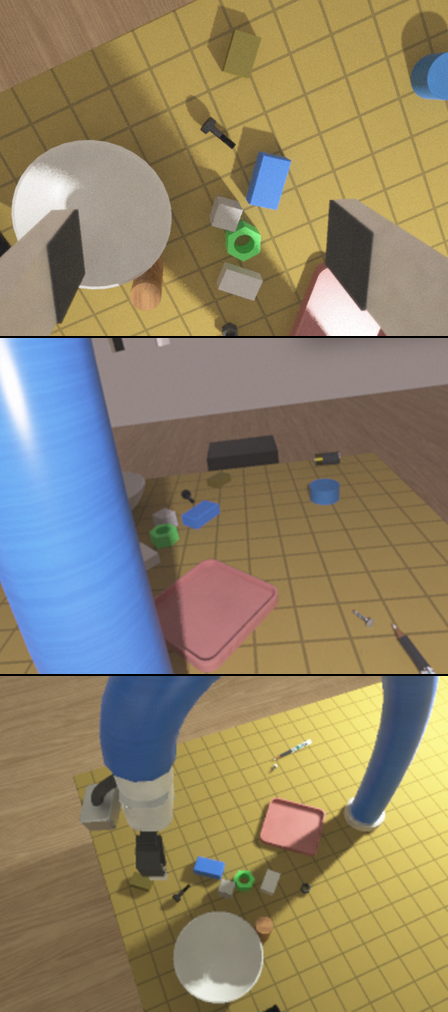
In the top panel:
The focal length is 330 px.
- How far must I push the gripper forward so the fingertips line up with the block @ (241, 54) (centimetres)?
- 26.6 centimetres
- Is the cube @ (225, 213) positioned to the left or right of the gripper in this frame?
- right
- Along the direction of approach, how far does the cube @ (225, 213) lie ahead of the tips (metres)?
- 0.249 metres
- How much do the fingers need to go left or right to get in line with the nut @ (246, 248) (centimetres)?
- right: 7.3 centimetres
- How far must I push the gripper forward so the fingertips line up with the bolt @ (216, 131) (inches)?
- 10.5 inches
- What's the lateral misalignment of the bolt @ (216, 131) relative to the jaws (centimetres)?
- right: 3.2 centimetres
